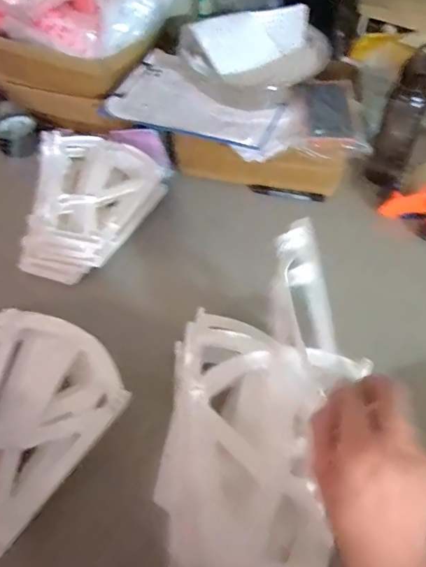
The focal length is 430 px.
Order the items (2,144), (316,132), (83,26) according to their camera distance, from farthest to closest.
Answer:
(2,144) > (83,26) > (316,132)

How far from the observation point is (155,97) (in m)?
0.796

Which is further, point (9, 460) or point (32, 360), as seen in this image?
point (32, 360)

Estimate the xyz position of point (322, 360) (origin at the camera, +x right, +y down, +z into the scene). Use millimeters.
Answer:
(133, 93, 526)

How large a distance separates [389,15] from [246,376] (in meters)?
0.855

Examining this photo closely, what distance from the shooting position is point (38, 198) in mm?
703

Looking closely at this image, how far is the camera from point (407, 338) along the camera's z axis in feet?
2.659

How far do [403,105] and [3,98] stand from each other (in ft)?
2.715

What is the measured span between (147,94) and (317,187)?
0.370m

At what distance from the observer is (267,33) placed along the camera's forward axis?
0.759 metres

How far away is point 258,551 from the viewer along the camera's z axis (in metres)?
0.454

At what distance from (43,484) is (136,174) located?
0.486 metres

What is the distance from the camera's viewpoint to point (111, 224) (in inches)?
26.24

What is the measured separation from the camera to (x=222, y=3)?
820mm

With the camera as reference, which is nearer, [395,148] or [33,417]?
[33,417]

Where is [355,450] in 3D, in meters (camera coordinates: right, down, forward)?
(0.100, 0.116, 0.309)

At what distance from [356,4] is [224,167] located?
1.709ft

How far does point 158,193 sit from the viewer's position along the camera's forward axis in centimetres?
72.5

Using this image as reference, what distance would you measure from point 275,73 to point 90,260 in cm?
47.5

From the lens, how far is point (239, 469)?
488 mm

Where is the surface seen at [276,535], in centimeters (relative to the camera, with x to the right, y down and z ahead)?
(6.5, 25.5, 45.7)

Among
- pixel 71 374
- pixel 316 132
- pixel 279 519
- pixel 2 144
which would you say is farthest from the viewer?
pixel 2 144

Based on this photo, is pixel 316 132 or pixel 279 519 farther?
pixel 316 132
